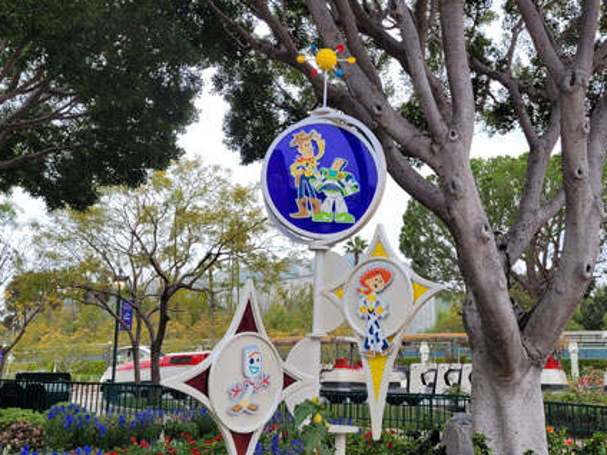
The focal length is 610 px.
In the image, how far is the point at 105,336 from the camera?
41.0 m

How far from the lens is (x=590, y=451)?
755cm

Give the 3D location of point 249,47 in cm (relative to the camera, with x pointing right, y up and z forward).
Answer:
(-107, 356, 1225)

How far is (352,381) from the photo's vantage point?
20.8 metres

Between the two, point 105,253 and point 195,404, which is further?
point 105,253

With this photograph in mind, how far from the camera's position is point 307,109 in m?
13.0

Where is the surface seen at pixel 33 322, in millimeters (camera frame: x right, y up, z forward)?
(-19729, -6967, 44689)

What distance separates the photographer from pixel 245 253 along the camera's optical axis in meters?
23.1

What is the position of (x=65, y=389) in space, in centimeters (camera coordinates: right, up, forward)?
(-607, -414, 1553)

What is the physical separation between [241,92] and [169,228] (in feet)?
37.5

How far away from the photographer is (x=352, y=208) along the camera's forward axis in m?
5.89

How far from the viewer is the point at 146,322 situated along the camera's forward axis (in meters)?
21.4

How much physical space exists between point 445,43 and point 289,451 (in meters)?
5.46

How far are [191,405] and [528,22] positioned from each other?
10.6 metres

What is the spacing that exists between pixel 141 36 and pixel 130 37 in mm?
251

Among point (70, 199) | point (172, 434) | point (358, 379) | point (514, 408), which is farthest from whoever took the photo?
point (358, 379)

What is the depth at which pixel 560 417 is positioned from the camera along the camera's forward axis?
42.6 ft

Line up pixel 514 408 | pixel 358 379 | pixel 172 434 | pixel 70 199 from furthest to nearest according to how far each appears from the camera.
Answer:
pixel 358 379
pixel 70 199
pixel 172 434
pixel 514 408

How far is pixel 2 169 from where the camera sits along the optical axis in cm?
1558

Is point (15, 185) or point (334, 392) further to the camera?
point (15, 185)

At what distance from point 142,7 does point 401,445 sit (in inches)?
367

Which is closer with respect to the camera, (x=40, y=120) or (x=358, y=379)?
(x=40, y=120)

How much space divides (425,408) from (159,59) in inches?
374
